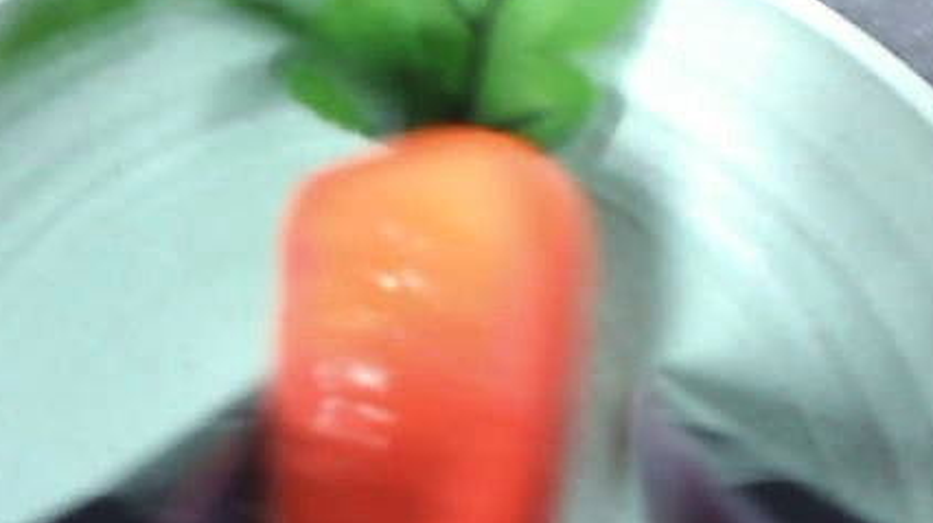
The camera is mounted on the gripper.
Right now, the carrot at pixel (443, 248) is 3.4 centimeters from the gripper tips.
Relative to my fingers, the green plate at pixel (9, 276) is on my left.
To line the gripper up with the green plate in its own frame, it must move 0.5 centimeters up.
